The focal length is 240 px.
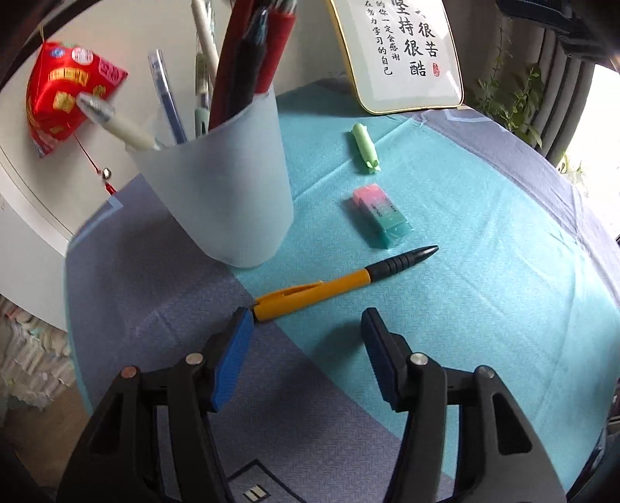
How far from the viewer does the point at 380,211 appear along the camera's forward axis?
0.150 m

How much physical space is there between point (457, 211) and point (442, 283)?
0.221ft

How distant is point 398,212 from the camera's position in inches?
5.88

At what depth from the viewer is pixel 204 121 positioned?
0.107 meters

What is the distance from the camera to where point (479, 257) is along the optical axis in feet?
0.455

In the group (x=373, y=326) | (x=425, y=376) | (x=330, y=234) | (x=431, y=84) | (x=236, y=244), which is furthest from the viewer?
(x=431, y=84)

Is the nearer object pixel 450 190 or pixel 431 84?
pixel 450 190

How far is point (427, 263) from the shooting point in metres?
0.140

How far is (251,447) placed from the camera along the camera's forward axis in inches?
3.62

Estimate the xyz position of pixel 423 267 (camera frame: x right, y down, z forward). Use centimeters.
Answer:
(7.1, 1.0, 13.9)

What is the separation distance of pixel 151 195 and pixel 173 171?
0.164m

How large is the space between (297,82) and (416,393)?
636 millimetres

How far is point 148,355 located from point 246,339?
7.9 cm

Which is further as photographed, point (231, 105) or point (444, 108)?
point (444, 108)

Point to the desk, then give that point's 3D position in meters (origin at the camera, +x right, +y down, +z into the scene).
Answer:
[504,271], at (0.141, 0.014, 0.131)

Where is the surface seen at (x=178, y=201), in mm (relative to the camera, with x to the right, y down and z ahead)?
(-61, -23, 96)

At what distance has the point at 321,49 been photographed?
1.441 feet

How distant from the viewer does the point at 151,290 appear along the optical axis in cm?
14.2
